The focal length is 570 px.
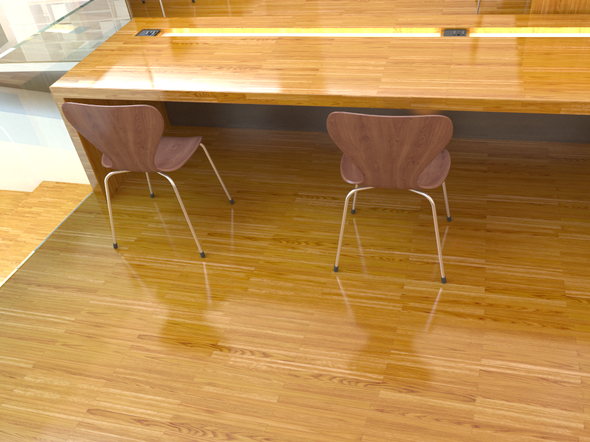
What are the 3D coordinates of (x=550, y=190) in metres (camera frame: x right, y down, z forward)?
(1.10, -0.13, 2.43)

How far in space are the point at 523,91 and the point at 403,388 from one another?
1065 millimetres

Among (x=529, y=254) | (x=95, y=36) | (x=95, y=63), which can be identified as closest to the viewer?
(x=529, y=254)

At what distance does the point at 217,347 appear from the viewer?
6.48ft

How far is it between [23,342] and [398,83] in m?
1.67

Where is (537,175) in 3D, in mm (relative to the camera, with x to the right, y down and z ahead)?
(1087, -203, 2520)

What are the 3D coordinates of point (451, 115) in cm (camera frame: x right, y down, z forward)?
(77, -52, 276)

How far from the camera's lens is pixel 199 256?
7.73 feet

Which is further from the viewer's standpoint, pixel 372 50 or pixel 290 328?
pixel 372 50

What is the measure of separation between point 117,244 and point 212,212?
0.43 m

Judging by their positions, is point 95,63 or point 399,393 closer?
point 399,393

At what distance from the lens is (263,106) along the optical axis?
3.01 m

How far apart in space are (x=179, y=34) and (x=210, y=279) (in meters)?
1.24

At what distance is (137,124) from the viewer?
199 cm

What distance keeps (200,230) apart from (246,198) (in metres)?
0.28

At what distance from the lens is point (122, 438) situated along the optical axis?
1746 millimetres

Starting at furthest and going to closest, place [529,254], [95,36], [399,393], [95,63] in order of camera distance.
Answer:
1. [95,36]
2. [95,63]
3. [529,254]
4. [399,393]

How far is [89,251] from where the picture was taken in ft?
8.08

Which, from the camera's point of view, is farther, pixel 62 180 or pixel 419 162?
pixel 62 180

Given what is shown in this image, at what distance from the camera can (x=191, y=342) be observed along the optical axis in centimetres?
201

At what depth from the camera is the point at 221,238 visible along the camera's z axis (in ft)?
7.98

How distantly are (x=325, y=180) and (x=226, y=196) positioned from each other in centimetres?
47

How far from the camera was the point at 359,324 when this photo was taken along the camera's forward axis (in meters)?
1.98
